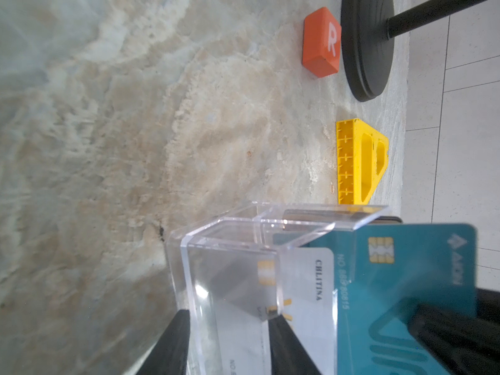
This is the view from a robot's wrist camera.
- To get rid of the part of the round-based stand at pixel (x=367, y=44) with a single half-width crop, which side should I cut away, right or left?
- right
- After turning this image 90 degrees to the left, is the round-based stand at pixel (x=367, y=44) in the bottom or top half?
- top
